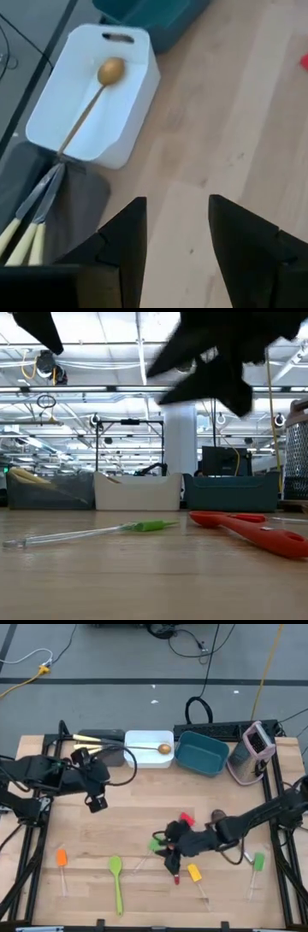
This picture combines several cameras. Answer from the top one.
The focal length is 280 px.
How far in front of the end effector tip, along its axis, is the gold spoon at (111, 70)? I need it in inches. 14.7 inches
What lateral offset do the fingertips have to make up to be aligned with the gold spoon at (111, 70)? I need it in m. Left by 0.073 meters
